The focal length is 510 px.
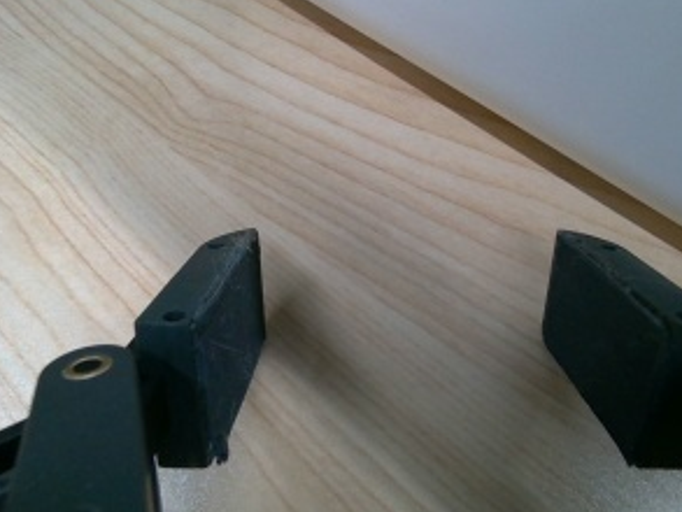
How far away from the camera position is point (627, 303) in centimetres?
6.7

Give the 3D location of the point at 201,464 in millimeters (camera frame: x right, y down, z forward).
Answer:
(-19, 29, 71)

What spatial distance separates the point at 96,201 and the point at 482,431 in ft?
0.34

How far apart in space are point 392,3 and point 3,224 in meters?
0.11

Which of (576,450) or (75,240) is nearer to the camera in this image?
(576,450)

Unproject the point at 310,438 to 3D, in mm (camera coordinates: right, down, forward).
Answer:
(-6, 35, 96)

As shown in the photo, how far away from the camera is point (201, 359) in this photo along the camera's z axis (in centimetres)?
6.7

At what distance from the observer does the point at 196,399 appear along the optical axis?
0.07m

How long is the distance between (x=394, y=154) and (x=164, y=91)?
0.07 m

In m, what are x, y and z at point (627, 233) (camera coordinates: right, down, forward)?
(0.067, -0.005, 0.114)

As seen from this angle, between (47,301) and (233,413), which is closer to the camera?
(233,413)

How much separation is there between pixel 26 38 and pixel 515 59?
0.14 meters

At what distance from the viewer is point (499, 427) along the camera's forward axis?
9.6 centimetres

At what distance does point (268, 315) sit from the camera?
0.357 ft

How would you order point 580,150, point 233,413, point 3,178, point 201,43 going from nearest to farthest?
point 233,413
point 580,150
point 3,178
point 201,43

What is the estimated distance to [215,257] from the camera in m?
0.08

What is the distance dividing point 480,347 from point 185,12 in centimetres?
13.4

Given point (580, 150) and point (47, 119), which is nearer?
point (580, 150)

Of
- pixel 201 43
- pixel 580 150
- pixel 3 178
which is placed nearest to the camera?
pixel 580 150

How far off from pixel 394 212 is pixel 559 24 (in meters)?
0.05

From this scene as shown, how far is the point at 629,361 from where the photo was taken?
0.215ft

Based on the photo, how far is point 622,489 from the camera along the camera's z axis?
89mm

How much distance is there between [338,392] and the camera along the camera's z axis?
100 mm
